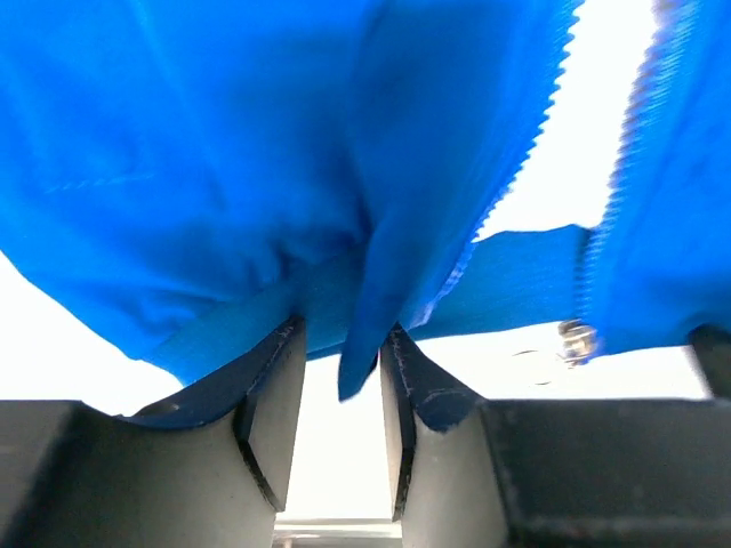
* **lateral correction for the zipper teeth at (660, 63):** Right
* **gap fingertips the silver zipper slider at (579, 337):** 9.0 centimetres
* **the zipper teeth at (660, 63) forward separation from the jaw tips along the gripper's pointing direction:** 2.4 centimetres
